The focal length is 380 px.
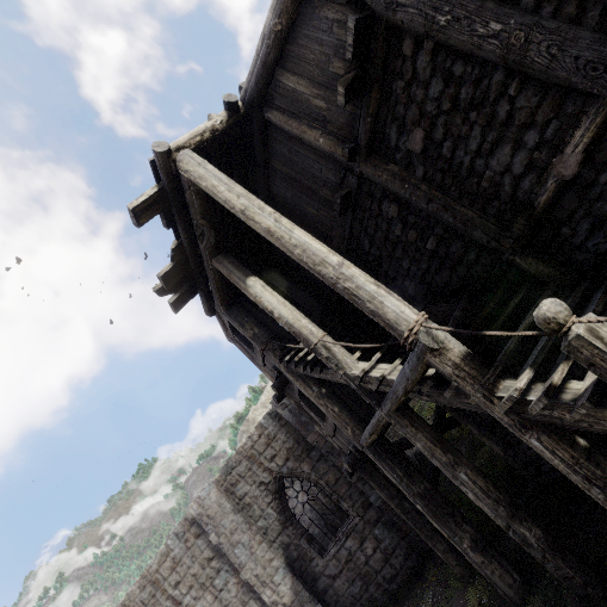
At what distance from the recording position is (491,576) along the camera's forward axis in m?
7.23

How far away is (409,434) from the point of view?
6.29m

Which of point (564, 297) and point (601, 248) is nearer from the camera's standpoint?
point (601, 248)

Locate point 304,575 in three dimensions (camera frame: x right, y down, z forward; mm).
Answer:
(87, 9537, 13754)

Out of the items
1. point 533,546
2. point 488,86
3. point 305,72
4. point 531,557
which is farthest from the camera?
point 531,557

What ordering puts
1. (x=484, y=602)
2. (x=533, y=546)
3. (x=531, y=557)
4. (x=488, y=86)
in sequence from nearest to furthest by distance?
(x=488, y=86) < (x=533, y=546) < (x=531, y=557) < (x=484, y=602)

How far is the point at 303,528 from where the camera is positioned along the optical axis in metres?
14.4

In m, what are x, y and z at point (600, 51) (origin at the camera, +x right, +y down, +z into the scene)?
(2.77, -2.35, 3.30)

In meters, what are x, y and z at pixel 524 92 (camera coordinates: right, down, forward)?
(2.49, -2.39, 4.07)

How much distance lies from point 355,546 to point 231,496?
196 inches

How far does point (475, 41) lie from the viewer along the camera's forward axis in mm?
4000

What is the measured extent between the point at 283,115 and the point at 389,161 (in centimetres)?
243

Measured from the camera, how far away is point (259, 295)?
25.6 ft

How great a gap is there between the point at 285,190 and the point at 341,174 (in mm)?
2043

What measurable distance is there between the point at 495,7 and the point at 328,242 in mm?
5359

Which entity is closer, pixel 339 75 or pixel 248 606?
pixel 339 75

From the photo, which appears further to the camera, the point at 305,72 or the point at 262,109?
the point at 262,109

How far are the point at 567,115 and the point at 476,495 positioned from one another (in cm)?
537

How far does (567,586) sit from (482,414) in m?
3.28

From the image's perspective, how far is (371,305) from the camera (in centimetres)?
489

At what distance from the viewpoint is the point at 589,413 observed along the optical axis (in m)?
3.32

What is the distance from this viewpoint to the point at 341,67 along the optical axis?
573cm

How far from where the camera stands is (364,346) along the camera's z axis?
5.99m
